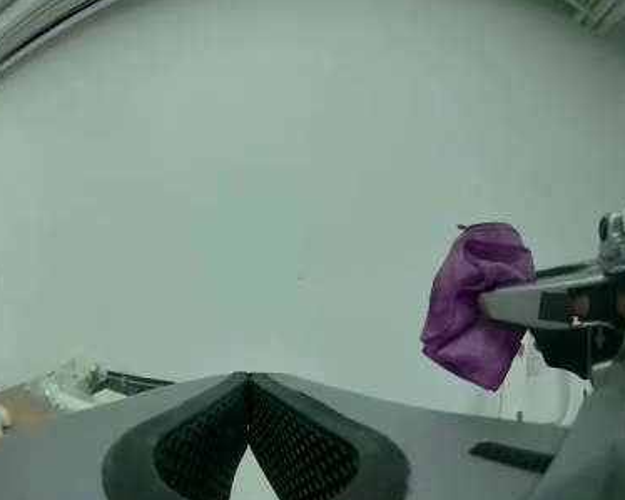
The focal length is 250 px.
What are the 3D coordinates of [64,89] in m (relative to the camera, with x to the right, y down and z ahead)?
(-1.205, -0.858, 0.752)

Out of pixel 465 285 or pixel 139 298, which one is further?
pixel 139 298

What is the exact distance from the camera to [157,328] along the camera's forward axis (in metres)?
0.700

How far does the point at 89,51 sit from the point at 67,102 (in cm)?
35.0

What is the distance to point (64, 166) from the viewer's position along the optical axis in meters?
0.722

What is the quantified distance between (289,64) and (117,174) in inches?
30.34

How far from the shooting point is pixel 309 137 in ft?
2.577

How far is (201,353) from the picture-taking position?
704mm

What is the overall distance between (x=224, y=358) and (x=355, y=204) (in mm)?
618

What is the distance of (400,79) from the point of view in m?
0.822

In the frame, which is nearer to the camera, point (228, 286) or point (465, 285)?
point (465, 285)

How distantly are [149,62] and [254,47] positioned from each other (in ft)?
1.560

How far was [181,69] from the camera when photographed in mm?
789

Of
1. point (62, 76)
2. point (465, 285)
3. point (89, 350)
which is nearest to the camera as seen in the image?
point (465, 285)

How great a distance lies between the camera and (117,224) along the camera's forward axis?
72.1 cm

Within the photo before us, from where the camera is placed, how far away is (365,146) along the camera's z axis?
792 mm

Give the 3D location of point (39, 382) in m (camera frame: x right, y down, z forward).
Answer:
(-0.851, 0.453, 0.455)

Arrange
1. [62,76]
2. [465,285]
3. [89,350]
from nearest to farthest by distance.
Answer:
[465,285] → [89,350] → [62,76]

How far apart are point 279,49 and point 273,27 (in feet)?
0.451

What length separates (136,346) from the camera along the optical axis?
2.251ft

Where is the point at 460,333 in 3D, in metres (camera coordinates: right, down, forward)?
(0.129, 0.070, 0.208)

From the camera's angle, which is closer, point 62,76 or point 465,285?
point 465,285

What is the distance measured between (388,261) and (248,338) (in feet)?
1.568
